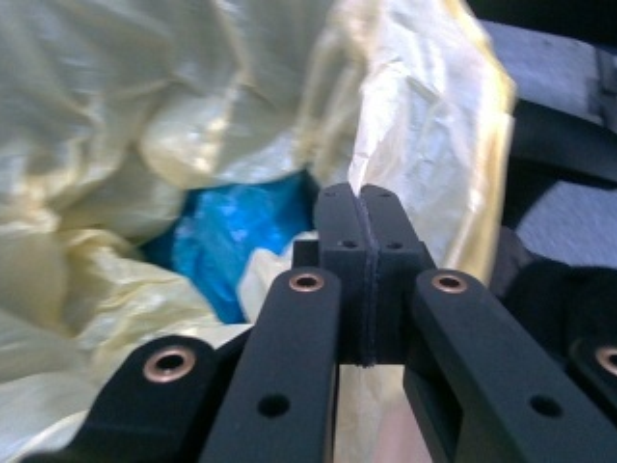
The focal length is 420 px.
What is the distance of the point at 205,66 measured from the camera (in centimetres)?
26.6

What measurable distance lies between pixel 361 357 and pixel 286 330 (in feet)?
0.107

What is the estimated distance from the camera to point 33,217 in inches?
8.73

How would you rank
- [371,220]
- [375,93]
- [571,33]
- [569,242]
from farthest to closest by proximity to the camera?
[571,33]
[569,242]
[375,93]
[371,220]

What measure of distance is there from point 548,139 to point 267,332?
48.4cm

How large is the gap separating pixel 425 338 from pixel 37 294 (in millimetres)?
216

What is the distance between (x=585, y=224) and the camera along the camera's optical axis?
1.155 metres

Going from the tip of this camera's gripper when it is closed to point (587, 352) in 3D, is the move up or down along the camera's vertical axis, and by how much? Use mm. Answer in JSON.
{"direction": "down", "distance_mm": 23}

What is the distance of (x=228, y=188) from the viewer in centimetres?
27.3

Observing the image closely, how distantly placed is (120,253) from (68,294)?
0.038 m

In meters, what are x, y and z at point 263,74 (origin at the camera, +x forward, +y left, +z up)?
(0.262, 0.028, 0.098)

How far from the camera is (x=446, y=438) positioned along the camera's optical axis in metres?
0.067

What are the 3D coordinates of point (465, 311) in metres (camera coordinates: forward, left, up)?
(0.069, -0.027, -0.013)

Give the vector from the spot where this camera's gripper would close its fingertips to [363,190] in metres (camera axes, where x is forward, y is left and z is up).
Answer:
(0.022, -0.007, 0.008)

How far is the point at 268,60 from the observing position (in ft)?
0.852

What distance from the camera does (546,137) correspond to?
44.9 cm

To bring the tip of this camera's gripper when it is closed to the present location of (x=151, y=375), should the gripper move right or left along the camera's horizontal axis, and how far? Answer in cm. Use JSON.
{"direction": "left", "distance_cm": 3.2}

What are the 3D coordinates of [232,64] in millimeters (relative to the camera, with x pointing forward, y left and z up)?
(264, 47, 104)

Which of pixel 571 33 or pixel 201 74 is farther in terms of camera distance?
pixel 571 33

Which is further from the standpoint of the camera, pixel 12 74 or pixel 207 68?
pixel 207 68

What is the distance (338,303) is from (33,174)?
8.75 inches

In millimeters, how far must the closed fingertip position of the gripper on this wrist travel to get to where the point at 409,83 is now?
87

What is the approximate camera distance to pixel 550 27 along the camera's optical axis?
132.0 cm

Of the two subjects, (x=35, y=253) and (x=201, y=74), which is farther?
(x=201, y=74)

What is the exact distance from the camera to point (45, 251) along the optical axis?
22.0 centimetres

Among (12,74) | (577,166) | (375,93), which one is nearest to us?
(375,93)

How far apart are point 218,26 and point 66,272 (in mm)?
169
